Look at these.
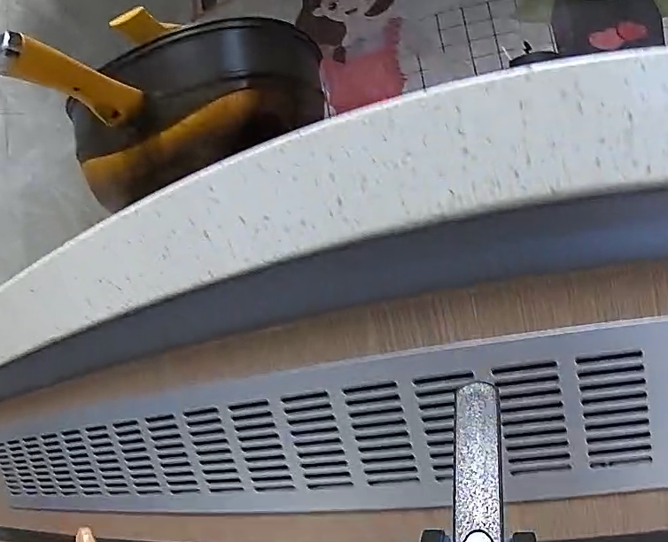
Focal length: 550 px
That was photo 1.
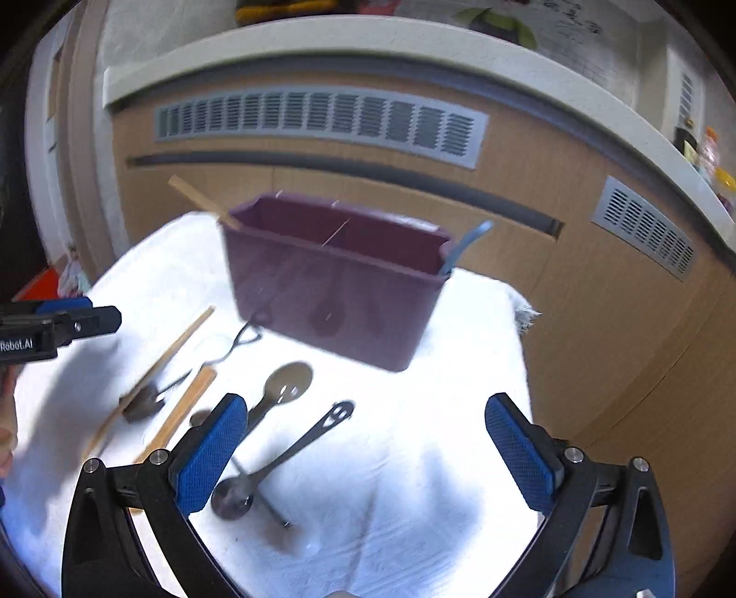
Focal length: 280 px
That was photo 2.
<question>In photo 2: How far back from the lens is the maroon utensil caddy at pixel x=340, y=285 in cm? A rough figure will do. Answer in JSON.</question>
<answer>{"result_cm": 20}</answer>
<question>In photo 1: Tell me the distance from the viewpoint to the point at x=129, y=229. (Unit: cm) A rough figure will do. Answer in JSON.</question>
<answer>{"result_cm": 29}</answer>
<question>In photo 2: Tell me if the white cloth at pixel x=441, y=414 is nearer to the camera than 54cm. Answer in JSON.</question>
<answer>{"result": true}</answer>
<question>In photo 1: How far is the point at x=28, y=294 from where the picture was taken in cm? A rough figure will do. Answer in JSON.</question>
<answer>{"result_cm": 34}</answer>
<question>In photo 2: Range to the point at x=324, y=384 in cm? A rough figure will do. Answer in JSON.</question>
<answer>{"result_cm": 23}</answer>
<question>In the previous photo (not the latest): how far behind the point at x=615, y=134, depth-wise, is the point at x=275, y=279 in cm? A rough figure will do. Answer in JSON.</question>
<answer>{"result_cm": 10}</answer>
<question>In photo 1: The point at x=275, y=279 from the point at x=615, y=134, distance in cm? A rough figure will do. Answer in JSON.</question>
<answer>{"result_cm": 17}</answer>
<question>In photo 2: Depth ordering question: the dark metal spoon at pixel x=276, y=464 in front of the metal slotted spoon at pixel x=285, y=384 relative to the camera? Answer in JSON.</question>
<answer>{"result": true}</answer>
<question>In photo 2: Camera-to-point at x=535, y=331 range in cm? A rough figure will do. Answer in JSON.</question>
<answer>{"result_cm": 44}</answer>
